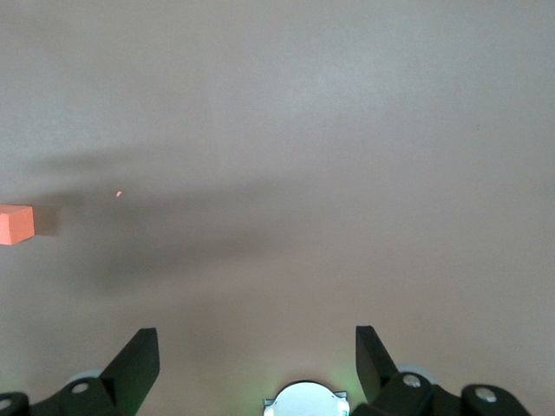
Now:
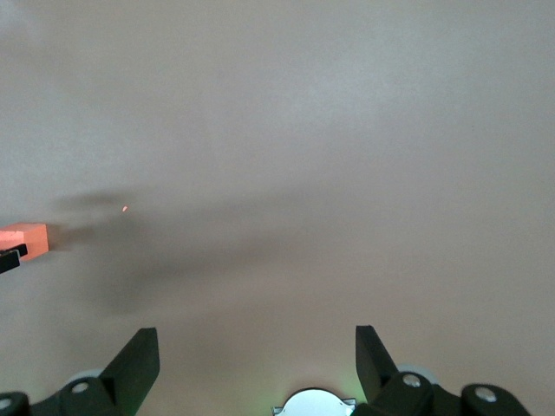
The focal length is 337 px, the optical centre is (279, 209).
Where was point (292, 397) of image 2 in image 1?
[284, 389]
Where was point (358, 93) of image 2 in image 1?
[367, 85]
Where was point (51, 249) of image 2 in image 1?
[37, 233]
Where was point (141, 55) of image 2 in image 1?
[143, 31]
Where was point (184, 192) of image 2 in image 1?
[182, 179]
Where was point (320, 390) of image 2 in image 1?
[312, 383]
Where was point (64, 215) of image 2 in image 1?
[53, 198]
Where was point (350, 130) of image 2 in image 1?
[357, 123]
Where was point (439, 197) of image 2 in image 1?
[440, 194]
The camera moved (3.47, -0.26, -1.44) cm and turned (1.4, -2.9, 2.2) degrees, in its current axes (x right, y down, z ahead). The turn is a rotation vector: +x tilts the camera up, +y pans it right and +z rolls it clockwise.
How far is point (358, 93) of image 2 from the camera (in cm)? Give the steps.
Match in image 1: (367, 85)
Lens distortion: small
Corrected for the turn = (367, 85) rotated by (-1.4, 2.9, -2.2) degrees = (380, 89)
Shift in x = 380 - 358 = 22 px
Pixels from centre = 380 - 279 = 101 px
Depth = (focal length * move right - pixels from centre * move ahead) / shift = (337 * 3.47 - 101 * (-1.44)) / 22 = (1169.39 - (-145.44)) / 22 = 1314.83 / 22 = 59.8 cm
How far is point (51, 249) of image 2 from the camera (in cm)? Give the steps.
Match in image 1: (37, 233)
Lens distortion: small
Corrected for the turn = (37, 233) rotated by (-1.4, 2.9, -2.2) degrees = (63, 249)
Shift in x = 63 - 51 = 12 px
Pixels from centre = 63 - 279 = -216 px
Depth = (focal length * move right - pixels from centre * move ahead) / shift = (337 * 3.47 - (-216) * (-1.44)) / 12 = (1169.39 - 311.04) / 12 = 858.35 / 12 = 71.5 cm
